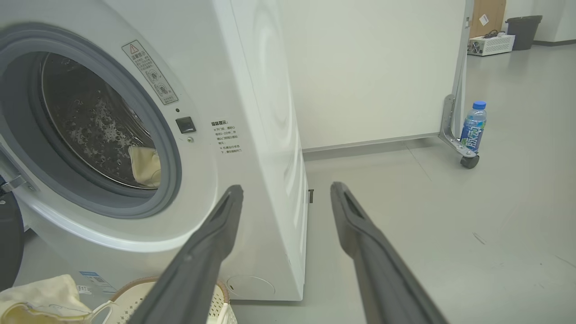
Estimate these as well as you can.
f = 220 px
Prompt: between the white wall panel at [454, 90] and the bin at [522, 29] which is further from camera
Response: bin

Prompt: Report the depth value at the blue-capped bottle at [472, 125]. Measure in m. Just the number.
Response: 0.817

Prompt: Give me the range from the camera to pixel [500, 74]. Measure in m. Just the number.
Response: 1.516

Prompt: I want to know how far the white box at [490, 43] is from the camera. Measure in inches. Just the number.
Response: 68.7

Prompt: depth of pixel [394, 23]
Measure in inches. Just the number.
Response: 28.1

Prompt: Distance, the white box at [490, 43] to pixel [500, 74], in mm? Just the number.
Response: 443

